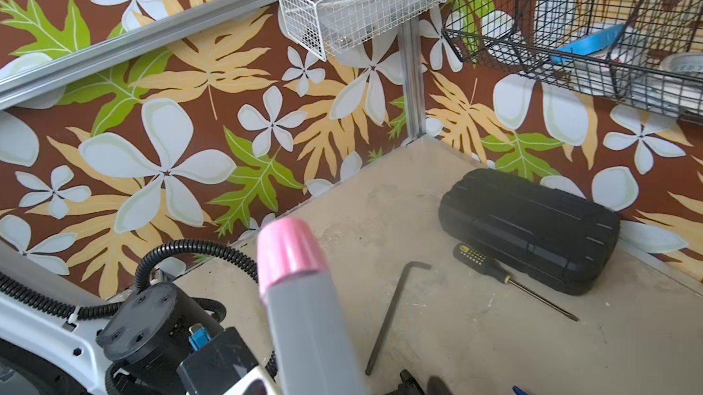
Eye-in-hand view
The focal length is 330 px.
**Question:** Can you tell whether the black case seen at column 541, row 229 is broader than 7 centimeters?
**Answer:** Yes.

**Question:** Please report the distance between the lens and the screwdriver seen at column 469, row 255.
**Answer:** Roughly 55.0 centimeters.

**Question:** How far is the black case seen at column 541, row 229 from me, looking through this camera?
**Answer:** Roughly 49.6 centimeters.

